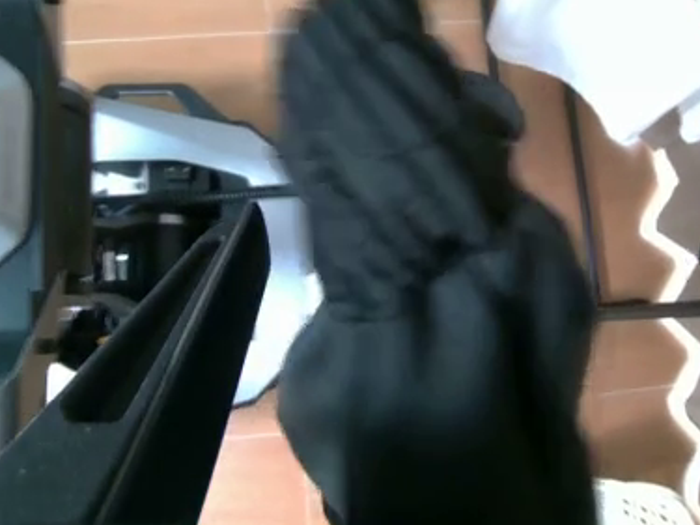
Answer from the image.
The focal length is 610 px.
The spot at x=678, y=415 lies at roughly 1.2 m from the camera.
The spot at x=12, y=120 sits 0.4 m from the camera.
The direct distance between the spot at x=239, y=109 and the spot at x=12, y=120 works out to 0.9 m.
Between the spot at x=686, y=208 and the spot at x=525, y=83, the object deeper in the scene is the spot at x=525, y=83.
